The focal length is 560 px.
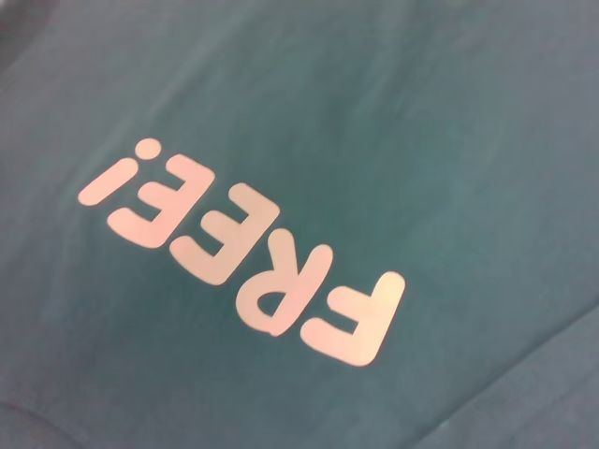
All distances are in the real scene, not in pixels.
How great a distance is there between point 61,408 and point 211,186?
0.413ft

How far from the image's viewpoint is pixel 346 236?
0.909 feet

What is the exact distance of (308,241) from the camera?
0.277m

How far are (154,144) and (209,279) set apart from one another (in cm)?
9.3

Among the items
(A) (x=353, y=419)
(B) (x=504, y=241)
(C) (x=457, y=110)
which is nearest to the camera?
(A) (x=353, y=419)

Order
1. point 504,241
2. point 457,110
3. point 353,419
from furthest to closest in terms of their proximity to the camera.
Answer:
1. point 457,110
2. point 504,241
3. point 353,419

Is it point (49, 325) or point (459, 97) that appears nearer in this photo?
point (49, 325)

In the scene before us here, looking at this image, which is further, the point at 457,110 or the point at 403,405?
the point at 457,110

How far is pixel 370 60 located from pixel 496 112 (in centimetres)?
7.9

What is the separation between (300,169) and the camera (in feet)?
0.981

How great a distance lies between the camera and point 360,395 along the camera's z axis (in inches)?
9.36

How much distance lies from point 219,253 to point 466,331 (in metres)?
0.121

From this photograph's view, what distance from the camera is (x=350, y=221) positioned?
28.1cm

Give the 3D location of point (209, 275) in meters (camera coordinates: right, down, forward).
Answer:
(-0.046, 0.024, 0.273)

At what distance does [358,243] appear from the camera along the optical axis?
0.900ft

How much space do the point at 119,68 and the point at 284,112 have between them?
111 millimetres

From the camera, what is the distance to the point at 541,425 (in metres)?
0.225

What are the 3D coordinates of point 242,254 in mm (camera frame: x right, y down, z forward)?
(-30, 14, 278)

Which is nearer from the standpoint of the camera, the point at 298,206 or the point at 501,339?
the point at 501,339

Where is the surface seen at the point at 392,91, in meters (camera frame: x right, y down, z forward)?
(0.049, -0.076, 0.320)

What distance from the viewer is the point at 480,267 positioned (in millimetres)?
261

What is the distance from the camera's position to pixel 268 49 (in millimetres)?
346

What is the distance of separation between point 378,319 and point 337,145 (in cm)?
10.0
